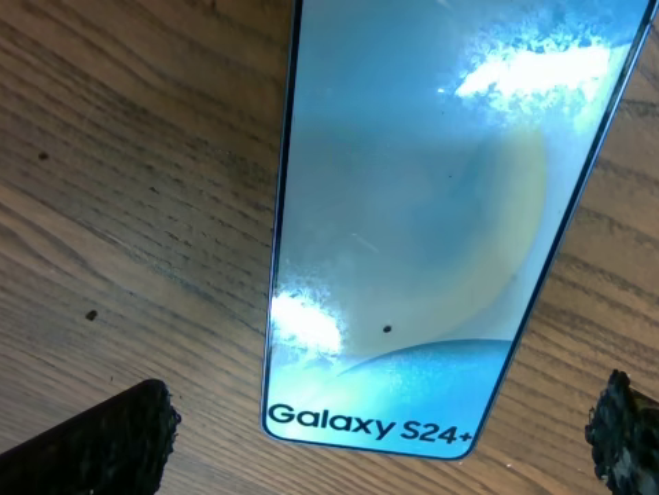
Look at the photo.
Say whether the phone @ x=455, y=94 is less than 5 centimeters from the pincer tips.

No

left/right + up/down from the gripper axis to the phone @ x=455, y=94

Right 1.5 centimeters / up 6.0 centimeters

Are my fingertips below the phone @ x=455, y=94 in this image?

Yes

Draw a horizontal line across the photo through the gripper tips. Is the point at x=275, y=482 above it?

No

